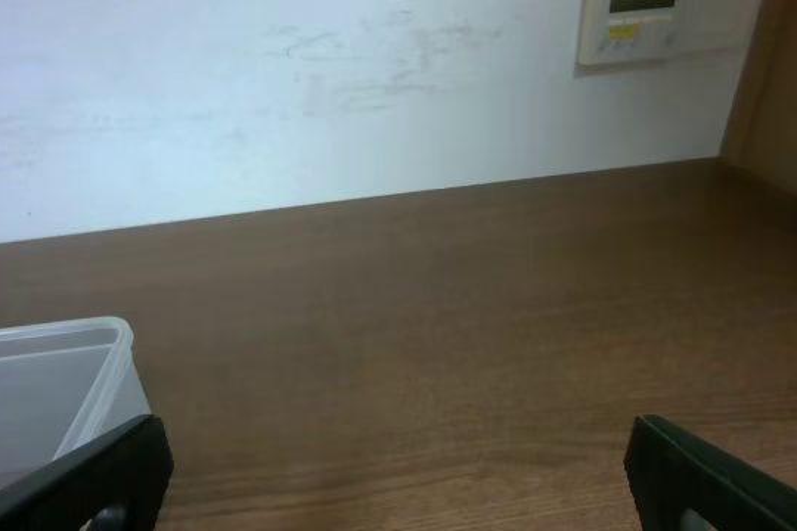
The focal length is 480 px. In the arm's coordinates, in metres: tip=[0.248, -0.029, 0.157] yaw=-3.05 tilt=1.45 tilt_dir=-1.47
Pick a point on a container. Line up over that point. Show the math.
Container: pixel (31, 385)
Where the gripper would land: below the picture
Error right in the picture ≈ -0.213 m
Error up in the picture ≈ 0.129 m
Picture right, in the arm's axes = (cos(yaw), sin(yaw)) = (cos(-3.05), sin(-3.05)) = (-0.996, -0.091)
Picture up, in the arm's axes = (-sin(yaw), cos(yaw)) = (0.091, -0.996)
Move = error right × picture right + error up × picture up = -0.213 × (-0.996, -0.091) + 0.129 × (0.091, -0.996) = (0.224, -0.109) m
Target = tip + move = (0.248, -0.029) + (0.224, -0.109) = (0.472, -0.138) m
Length of the move = √(0.224² + (-0.109)²) = 0.249 m
Lined up before moving (within 0.02 m)? 0.249 ≥ 0.02, so no
